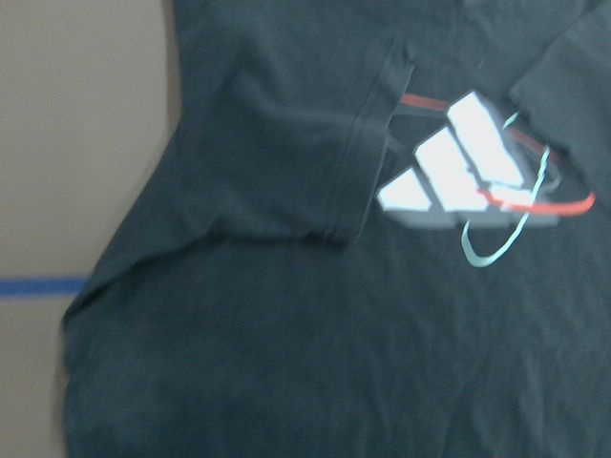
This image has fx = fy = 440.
Prompt: Calculate the distance from the spot at pixel (451, 198) to the spot at pixel (297, 309).
a: 5.7 in b: 9.3 in
Response: a: 5.7 in

Prompt: How far off is the spot at pixel (478, 256) from the spot at pixel (232, 218)?
a: 7.1 in b: 4.2 in
Response: a: 7.1 in

Prompt: How far is the spot at pixel (232, 218) from me, looking through this camera?
a: 6.7 in b: 10.3 in
Response: b: 10.3 in

